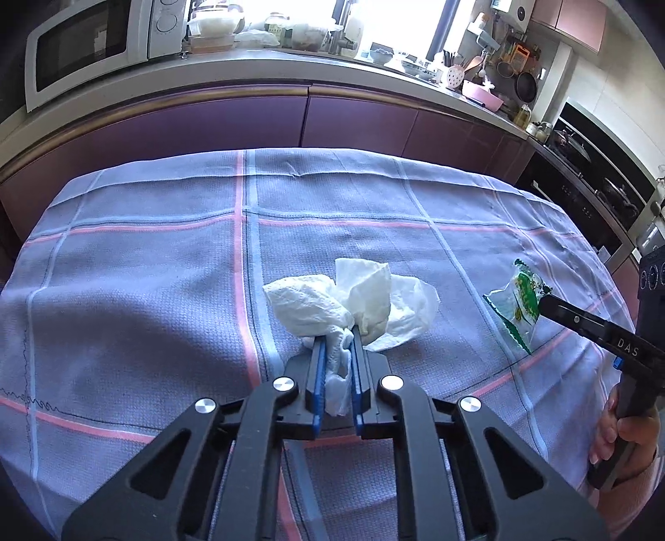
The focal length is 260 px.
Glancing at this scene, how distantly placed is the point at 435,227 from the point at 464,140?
779mm

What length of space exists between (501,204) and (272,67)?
441 millimetres

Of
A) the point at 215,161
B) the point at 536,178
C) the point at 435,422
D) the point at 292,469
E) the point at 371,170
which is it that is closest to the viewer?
the point at 435,422

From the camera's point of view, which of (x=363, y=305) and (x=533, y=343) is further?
(x=533, y=343)

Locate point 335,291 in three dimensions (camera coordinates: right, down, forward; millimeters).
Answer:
(0, 10, 123)

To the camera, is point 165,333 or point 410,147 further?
point 410,147

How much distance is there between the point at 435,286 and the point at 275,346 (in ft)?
0.40

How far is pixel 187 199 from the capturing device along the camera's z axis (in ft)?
0.56

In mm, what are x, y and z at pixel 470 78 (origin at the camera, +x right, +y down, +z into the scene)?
(770, -1092, 1000)

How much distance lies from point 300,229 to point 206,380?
0.390 ft

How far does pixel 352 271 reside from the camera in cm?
13.0

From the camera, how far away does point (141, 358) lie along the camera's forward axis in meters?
0.09

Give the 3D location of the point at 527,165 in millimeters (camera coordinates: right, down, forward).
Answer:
(1052, -573, 1019)

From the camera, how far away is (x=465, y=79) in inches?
39.59

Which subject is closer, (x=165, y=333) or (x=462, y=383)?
(x=165, y=333)

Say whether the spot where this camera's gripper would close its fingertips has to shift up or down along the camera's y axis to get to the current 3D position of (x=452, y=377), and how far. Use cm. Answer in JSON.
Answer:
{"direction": "down", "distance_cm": 3.0}

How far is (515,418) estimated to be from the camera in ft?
0.39

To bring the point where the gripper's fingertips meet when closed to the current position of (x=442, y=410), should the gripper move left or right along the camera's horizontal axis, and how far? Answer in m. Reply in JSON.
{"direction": "right", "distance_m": 0.035}

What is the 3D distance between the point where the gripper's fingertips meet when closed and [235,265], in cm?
7.2

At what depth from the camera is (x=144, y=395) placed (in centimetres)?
8.6

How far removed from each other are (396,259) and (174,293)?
149mm

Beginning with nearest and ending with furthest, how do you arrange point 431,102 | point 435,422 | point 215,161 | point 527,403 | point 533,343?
point 435,422
point 527,403
point 533,343
point 215,161
point 431,102

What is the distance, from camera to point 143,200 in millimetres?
158

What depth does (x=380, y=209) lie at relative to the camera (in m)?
0.22

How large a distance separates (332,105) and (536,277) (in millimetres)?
490

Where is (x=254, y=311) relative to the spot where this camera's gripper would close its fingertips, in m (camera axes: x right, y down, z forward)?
(-0.043, -0.013, 0.001)

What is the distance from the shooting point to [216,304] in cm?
12.4
